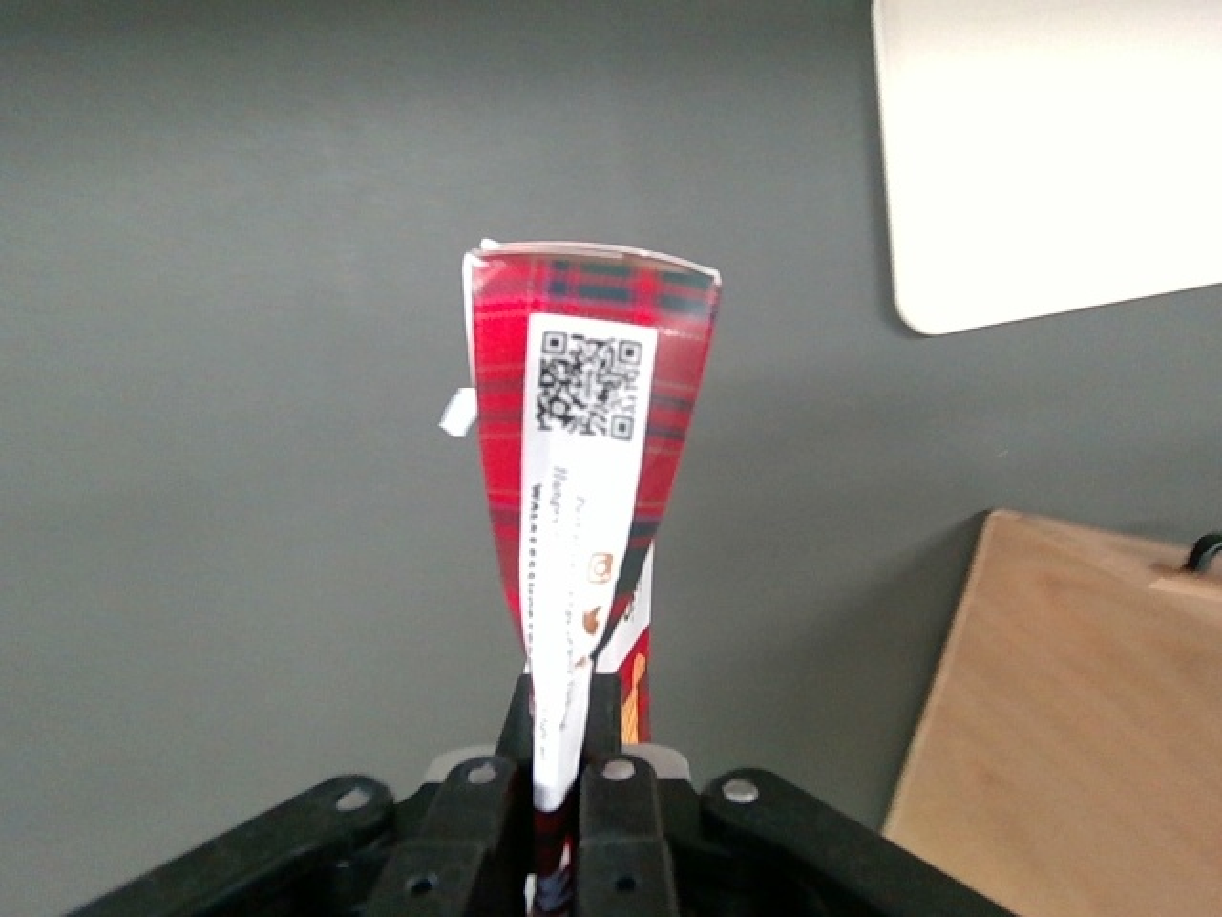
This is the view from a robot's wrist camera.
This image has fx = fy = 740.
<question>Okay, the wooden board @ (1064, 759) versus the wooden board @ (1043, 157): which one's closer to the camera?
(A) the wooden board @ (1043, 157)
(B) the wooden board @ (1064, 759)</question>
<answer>B</answer>
